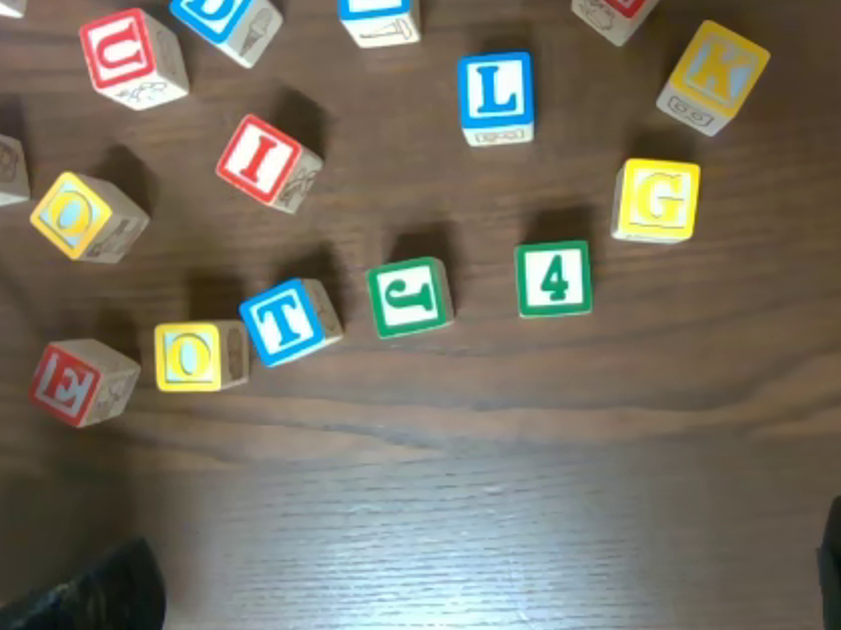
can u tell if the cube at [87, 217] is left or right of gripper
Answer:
left
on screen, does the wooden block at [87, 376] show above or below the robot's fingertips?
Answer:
above
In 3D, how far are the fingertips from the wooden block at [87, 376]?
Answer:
0.262m
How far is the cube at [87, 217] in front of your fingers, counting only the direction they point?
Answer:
0.210m
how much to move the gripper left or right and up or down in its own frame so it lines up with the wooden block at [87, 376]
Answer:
left 0.174m, then down 0.067m
